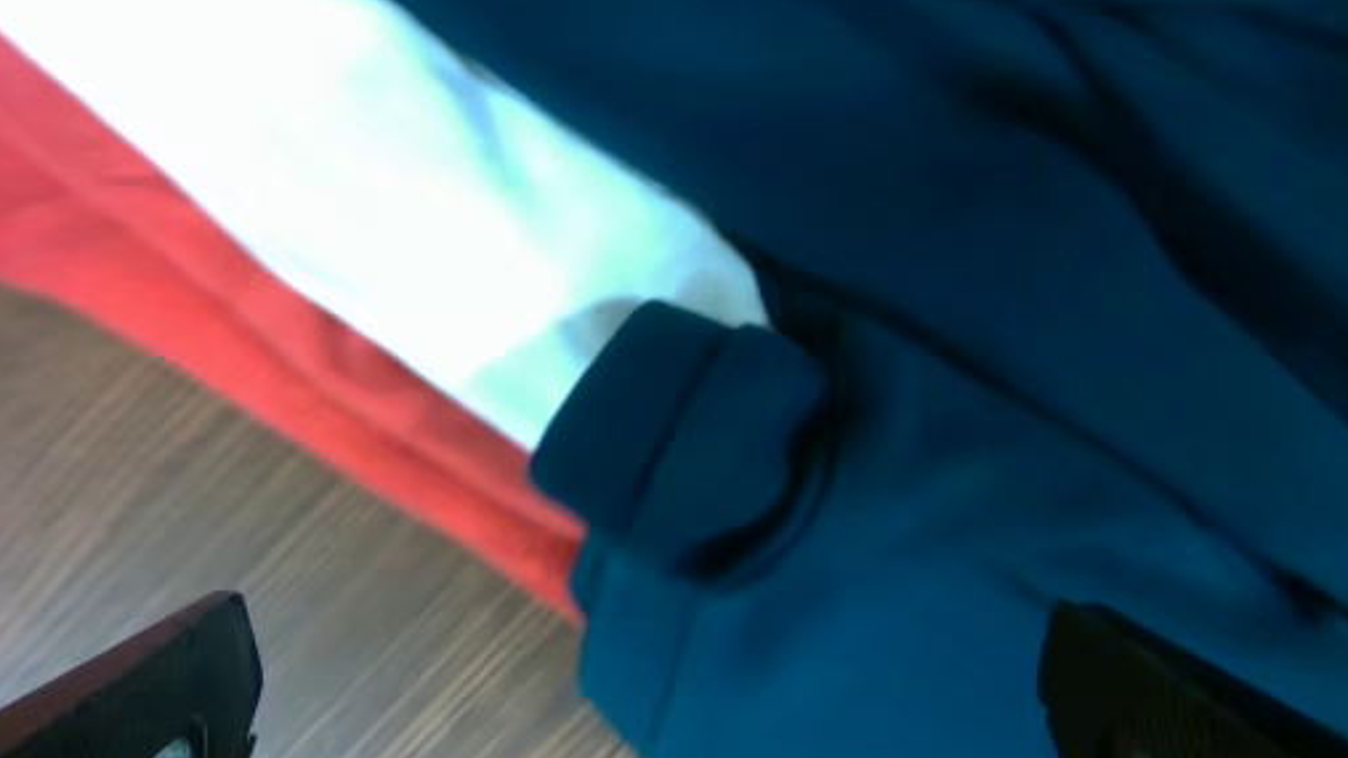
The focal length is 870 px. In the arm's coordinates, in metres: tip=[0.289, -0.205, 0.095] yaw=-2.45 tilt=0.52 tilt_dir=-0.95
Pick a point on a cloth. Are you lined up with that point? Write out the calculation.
Cloth: pixel (400, 187)
Where the gripper would land: (653, 549)
Gap right in the image ≈ -0.051 m
Gap up in the image ≈ 0.067 m
Image right, in the arm's axes = (cos(yaw), sin(yaw)) = (cos(-2.45), sin(-2.45)) = (-0.770, -0.638)
Image up, in the arm's axes = (-sin(yaw), cos(yaw)) = (0.638, -0.770)
Move = gap right × image right + gap up × image up = -0.051 × (-0.770, -0.638) + 0.067 × (0.638, -0.770) = (0.082, -0.019) m
New position = tip + move = (0.289, -0.205) + (0.082, -0.019) = (0.371, -0.224) m
Length of the move = √(0.082² + (-0.019)²) = 0.084 m
Lined up (within 0.02 m)? 0.084 ≥ 0.02, so no
